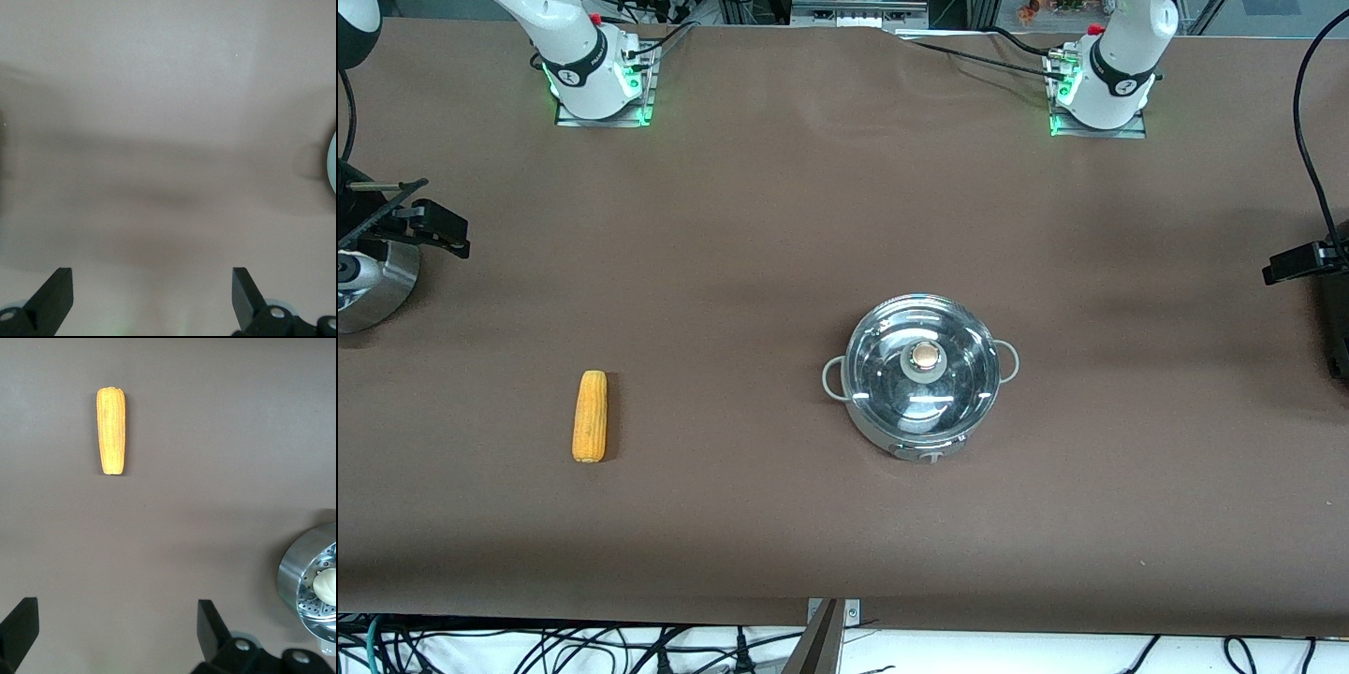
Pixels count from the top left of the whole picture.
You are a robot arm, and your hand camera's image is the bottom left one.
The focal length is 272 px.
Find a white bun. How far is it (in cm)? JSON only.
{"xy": [334, 586], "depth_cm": 55.2}
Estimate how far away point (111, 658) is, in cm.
64.0
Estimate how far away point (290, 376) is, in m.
0.505
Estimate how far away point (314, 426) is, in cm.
52.4
